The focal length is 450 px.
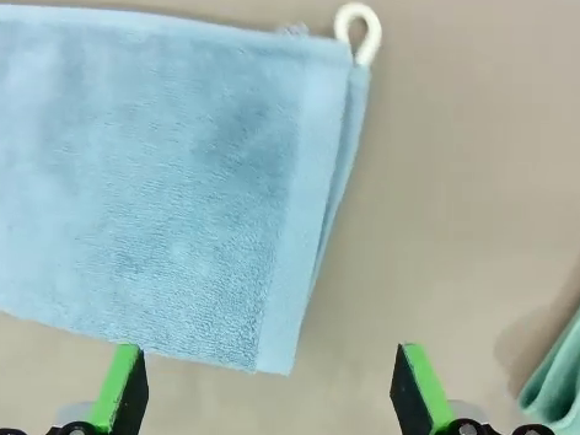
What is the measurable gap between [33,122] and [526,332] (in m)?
0.309

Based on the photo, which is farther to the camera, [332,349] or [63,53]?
[332,349]

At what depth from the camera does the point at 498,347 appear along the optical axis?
250mm

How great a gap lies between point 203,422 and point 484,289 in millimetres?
187

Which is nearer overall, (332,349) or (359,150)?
(359,150)

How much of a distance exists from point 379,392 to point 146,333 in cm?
14.1

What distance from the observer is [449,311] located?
239 millimetres

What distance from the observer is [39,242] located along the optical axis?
214 mm

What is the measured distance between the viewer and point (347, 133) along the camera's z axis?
20.9 cm

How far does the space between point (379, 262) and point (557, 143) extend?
12.3 cm

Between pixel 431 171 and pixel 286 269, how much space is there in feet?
0.292

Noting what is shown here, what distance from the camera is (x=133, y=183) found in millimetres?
209

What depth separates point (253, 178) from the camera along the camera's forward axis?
0.212 m

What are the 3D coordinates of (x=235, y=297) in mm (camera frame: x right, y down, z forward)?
(-28, 42, 229)

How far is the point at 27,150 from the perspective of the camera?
20.1cm

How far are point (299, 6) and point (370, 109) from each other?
0.194 feet

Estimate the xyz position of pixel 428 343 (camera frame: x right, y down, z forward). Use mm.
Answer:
(81, 73, 245)

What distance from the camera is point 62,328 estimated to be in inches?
9.02

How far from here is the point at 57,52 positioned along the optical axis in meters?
0.189

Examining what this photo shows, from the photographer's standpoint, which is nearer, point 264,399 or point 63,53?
point 63,53

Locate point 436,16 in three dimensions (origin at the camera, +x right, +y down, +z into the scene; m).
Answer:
(0.073, -0.098, 0.196)
